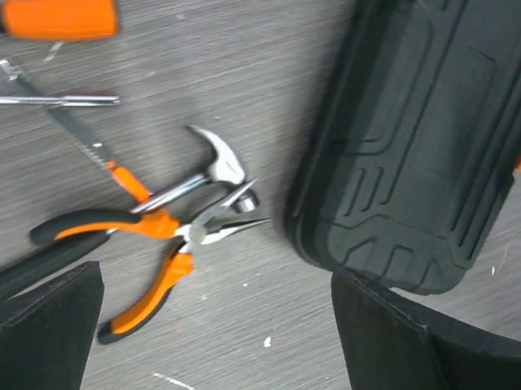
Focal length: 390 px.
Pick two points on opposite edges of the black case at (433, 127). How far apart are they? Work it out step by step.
Real size ≈ 14.6 cm
Edges: (327, 90), (519, 158)
Size in the image = sqrt((519 - 327)^2 + (158 - 90)^2) = 204 px
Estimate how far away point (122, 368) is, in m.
0.304
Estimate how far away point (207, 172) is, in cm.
27.6
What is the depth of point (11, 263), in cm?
26.7
